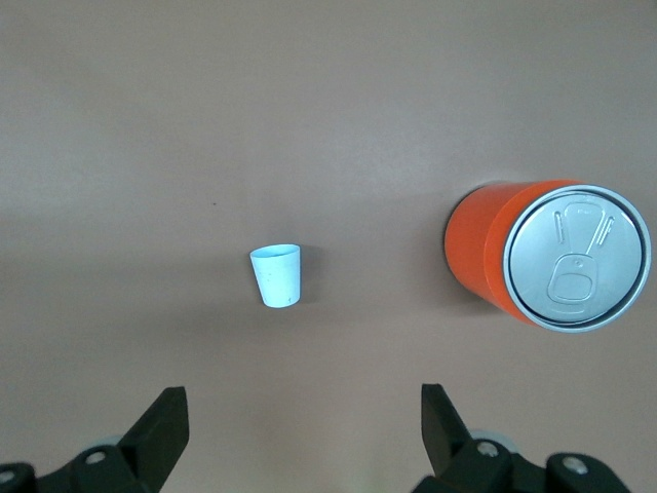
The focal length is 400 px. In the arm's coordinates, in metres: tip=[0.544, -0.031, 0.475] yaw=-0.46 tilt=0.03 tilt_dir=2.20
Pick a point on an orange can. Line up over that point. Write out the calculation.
Orange can: pixel (555, 251)
Spot straight below the gripper: (328, 254)
Gap right in the image ≈ 0.254 m
Gap up in the image ≈ 0.025 m
Image right, in the arm's axes = (cos(yaw), sin(yaw)) = (cos(-0.46), sin(-0.46)) = (0.896, -0.444)
Image up, in the arm's axes = (-sin(yaw), cos(yaw)) = (0.444, 0.896)
Move = gap right * image right + gap up * image up = 0.254 * (0.896, -0.444) + 0.025 * (0.444, 0.896) = (0.239, -0.090) m
Target = tip + move = (0.544, -0.031) + (0.239, -0.090) = (0.783, -0.121) m
Length of the move = sqrt(0.239^2 + (-0.090)^2) = 0.255 m
Lined up to begin with (within 0.02 m)? 0.255 >= 0.02, so no
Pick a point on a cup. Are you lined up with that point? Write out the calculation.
Cup: pixel (277, 262)
Spot straight below the gripper: (328, 254)
Gap right in the image ≈ -0.072 m
Gap up in the image ≈ -0.002 m
Image right, in the arm's axes = (cos(yaw), sin(yaw)) = (cos(-0.46), sin(-0.46)) = (0.896, -0.444)
Image up, in the arm's axes = (-sin(yaw), cos(yaw)) = (0.444, 0.896)
Move = gap right * image right + gap up * image up = -0.072 * (0.896, -0.444) + (-0.002) * (0.444, 0.896) = (-0.065, 0.030) m
Target = tip + move = (0.544, -0.031) + (-0.065, 0.030) = (0.479, -0.001) m
Length of the move = sqrt((-0.065)^2 + 0.030^2) = 0.072 m
Lined up (within 0.02 m)? 0.072 >= 0.02, so no
